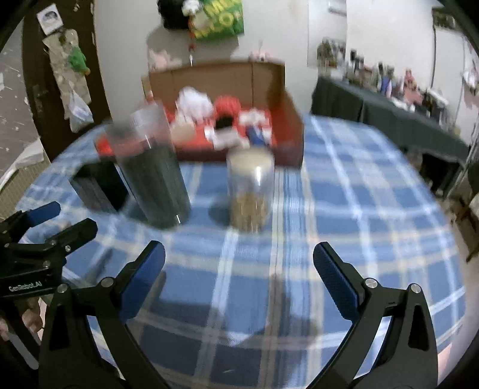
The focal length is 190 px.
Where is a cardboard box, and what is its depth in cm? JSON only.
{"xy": [257, 83], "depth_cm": 40.0}
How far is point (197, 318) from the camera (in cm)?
12.7
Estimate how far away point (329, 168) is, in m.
0.269
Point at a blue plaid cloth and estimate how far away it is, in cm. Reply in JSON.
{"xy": [245, 312], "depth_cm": 13.1}
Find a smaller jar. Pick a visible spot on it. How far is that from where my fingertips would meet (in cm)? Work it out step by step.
Where the fingertips would meet: pixel (239, 241), depth: about 12.9 cm
Smaller jar: pixel (250, 166), depth: about 14.9 cm
Forward = object depth - fingertip depth = 14.9 - 12.9 = 2.0 cm
Right of the fingertips: about 0.9 cm
Down from the fingertips: about -5.6 cm
Straight-line distance = sqrt(forward^2 + right^2 + down^2) = sqrt(2.0^2 + 0.9^2 + (-5.6)^2) = 6.0 cm
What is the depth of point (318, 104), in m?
1.109
